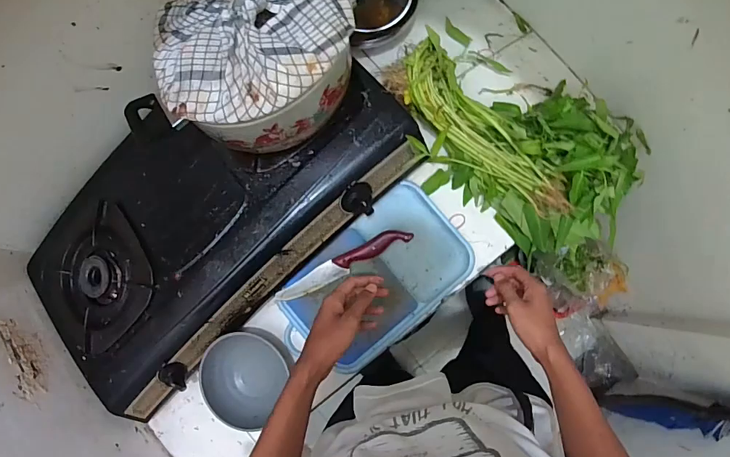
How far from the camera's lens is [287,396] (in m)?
0.487

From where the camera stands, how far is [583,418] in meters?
0.421

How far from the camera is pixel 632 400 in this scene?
1.167m

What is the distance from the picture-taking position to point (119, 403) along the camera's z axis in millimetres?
660

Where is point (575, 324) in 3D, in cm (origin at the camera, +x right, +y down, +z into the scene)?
(75.1, 33.4, 145.1)

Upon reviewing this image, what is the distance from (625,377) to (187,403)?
143.2cm

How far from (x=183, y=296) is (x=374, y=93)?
42.7cm

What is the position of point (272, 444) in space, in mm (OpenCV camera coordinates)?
(-108, 230, 442)

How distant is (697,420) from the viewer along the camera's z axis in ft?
2.692

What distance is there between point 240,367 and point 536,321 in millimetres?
504

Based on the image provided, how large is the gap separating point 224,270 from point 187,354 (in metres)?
0.166

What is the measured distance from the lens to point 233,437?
28.89 inches

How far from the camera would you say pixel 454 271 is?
0.738 metres

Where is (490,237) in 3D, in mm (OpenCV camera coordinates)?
(215, 14, 746)

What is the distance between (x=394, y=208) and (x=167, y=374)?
476 millimetres

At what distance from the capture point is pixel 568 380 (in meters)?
0.461

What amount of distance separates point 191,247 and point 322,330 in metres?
0.264

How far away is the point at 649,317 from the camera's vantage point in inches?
42.26
